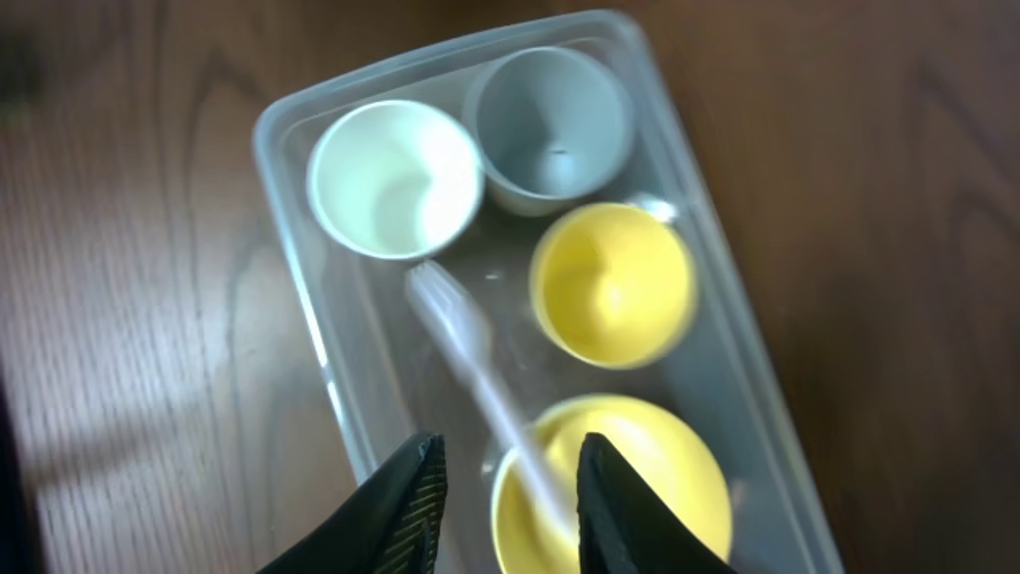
Looking at the image, the yellow bowl at (614, 286) is positioned relative to the container at (399, 396) in this vertical direction: up.
Moving the container at (399, 396) over to the yellow bowl at (614, 286) requires a horizontal shift in the frame to the right.
